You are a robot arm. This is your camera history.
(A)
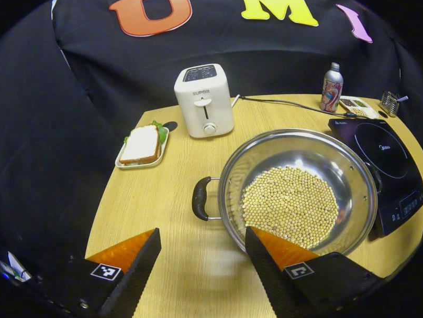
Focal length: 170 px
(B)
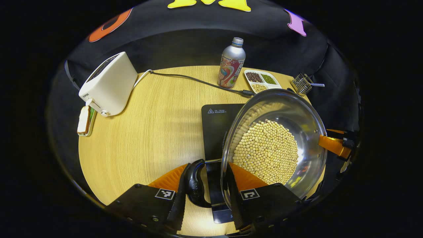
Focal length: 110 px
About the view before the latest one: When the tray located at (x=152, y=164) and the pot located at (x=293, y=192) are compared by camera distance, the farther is the tray.
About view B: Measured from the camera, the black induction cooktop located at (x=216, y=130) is 0.21 m away.
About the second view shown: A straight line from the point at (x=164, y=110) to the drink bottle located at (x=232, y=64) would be 0.24 m long.
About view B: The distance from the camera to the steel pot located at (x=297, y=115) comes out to 0.18 m.
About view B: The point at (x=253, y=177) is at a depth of 0.09 m.
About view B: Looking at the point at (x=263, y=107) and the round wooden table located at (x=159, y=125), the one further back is the round wooden table located at (x=159, y=125).
